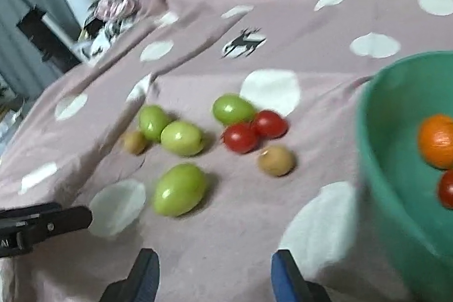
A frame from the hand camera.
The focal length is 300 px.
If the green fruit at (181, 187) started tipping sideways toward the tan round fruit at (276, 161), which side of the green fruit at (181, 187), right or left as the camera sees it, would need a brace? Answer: right
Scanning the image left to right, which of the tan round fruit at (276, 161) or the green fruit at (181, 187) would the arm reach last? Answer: the tan round fruit
